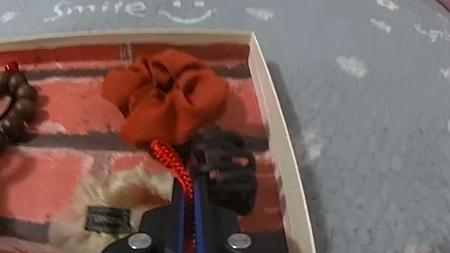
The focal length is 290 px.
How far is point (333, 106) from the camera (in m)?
0.238
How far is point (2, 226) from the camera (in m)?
0.154
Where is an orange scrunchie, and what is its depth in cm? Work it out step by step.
Pixel: (169, 94)
Edge pixels: (125, 117), (215, 74)
Apparent span = sqrt((215 - 125)**2 + (117 - 74)**2) = 100 px
True span ~ 6.3 cm
Distance = focal length * true span / apparent span = 290 * 6.3 / 100 = 18.3 cm
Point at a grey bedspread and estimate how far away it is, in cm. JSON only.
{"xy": [429, 164], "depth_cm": 18.4}
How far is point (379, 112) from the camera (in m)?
0.231
